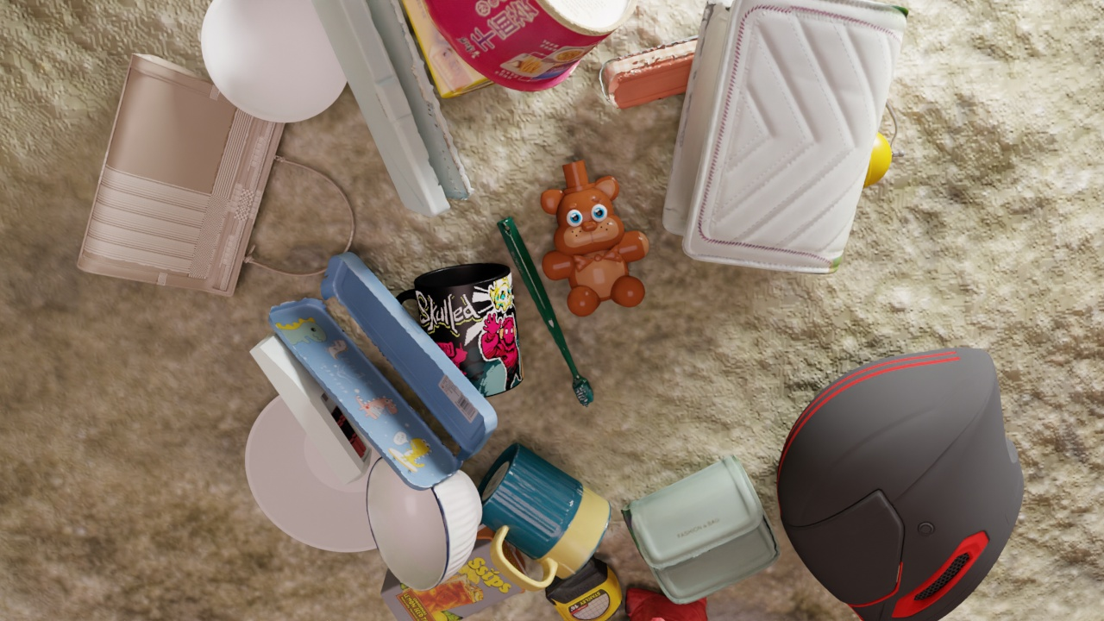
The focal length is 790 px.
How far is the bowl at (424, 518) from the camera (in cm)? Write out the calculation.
Edge pixels: (380, 459), (429, 589)
Physical span ~ 12.0 cm
Apparent span = sqrt((429 - 380)**2 + (589 - 459)**2) = 139 px
Depth = focal length * physical span / apparent span = 790 * 12.0 / 139 = 68.2 cm
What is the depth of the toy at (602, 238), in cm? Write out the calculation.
Edge pixels: (581, 160), (581, 316)
Physical span ~ 13.3 cm
Apparent span = 316 - 160 = 156 px
Depth = focal length * physical span / apparent span = 790 * 13.3 / 156 = 67.4 cm
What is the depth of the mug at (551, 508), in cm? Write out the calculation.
Edge pixels: (477, 487), (590, 558)
Physical span ~ 12.1 cm
Apparent span = sqrt((590 - 477)**2 + (558 - 487)**2) = 133 px
Depth = focal length * physical span / apparent span = 790 * 12.1 / 133 = 71.9 cm
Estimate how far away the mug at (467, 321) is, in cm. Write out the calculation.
Edge pixels: (484, 262), (484, 396)
Physical span ~ 11.6 cm
Apparent span = 396 - 262 = 134 px
Depth = focal length * physical span / apparent span = 790 * 11.6 / 134 = 68.4 cm
